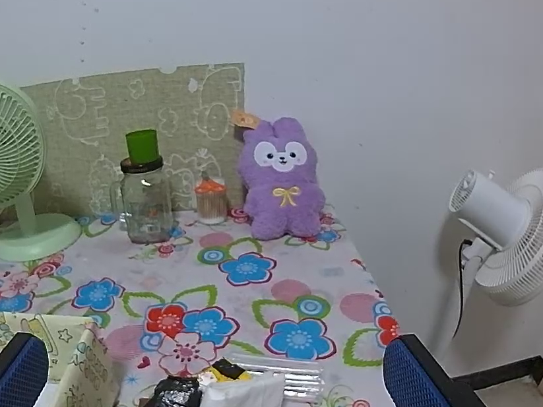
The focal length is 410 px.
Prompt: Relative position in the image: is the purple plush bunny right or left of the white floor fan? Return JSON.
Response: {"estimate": "left"}

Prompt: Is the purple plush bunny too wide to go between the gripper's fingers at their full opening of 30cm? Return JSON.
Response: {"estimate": false}

